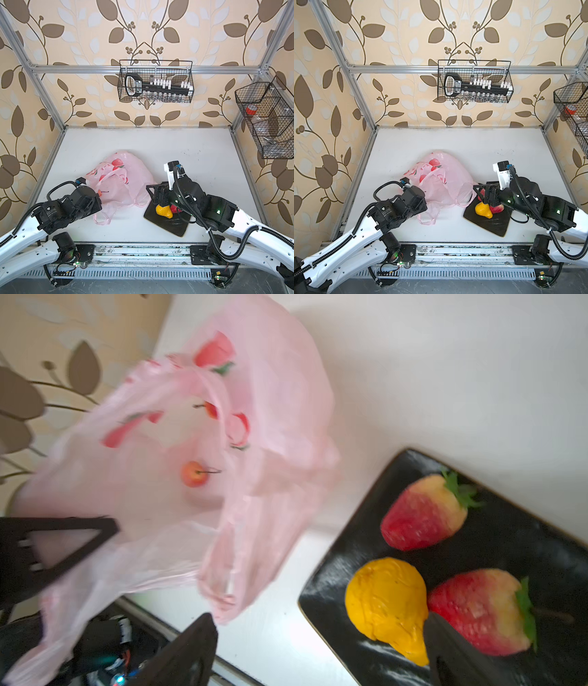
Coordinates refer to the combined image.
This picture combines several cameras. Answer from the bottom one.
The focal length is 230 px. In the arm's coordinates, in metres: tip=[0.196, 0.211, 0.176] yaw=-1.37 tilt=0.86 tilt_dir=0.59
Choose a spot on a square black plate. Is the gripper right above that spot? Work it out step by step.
Square black plate: pixel (517, 525)
Spot straight below the gripper: (367, 601)
Gap right in the image: about 0.118 m
Gap up in the image: about 0.055 m
Image right, in the arm's axes = (cos(yaw), sin(yaw)) = (cos(-1.37), sin(-1.37)) = (0.199, -0.980)
Image up, in the arm's axes = (-sin(yaw), cos(yaw)) = (0.980, 0.199)
Move = gap right * image right + gap up * image up = 0.118 * (0.199, -0.980) + 0.055 * (0.980, 0.199) = (0.077, -0.105) m
Target = tip + move = (0.196, 0.211) + (0.077, -0.105) = (0.273, 0.106) m
Length of the move = sqrt(0.077^2 + (-0.105)^2) = 0.130 m
Lined up (within 0.02 m)? 0.130 >= 0.02, so no
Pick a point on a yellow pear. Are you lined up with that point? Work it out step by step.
Yellow pear: pixel (388, 605)
Spot straight below the gripper: (367, 601)
Gap right in the image: about 0.016 m
Gap up in the image: about -0.001 m
Image right, in the arm's axes = (cos(yaw), sin(yaw)) = (cos(-1.37), sin(-1.37)) = (0.199, -0.980)
Image up, in the arm's axes = (-sin(yaw), cos(yaw)) = (0.980, 0.199)
Move = gap right * image right + gap up * image up = 0.016 * (0.199, -0.980) + (-0.001) * (0.980, 0.199) = (0.002, -0.016) m
Target = tip + move = (0.196, 0.211) + (0.002, -0.016) = (0.198, 0.195) m
Length of the move = sqrt(0.002^2 + (-0.016)^2) = 0.016 m
Lined up (within 0.02 m)? 0.016 < 0.02, so yes
